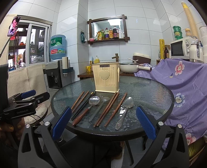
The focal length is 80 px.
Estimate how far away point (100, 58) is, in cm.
146.9
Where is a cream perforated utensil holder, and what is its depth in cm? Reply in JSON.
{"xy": [106, 78], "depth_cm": 42.0}
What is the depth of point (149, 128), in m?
0.067
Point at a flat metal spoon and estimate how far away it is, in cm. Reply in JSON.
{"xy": [99, 108], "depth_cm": 29.3}
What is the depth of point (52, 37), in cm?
88.0
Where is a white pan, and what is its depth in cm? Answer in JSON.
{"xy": [129, 67], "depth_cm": 95.1}
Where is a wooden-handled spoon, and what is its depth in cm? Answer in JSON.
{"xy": [89, 107], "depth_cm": 28.7}
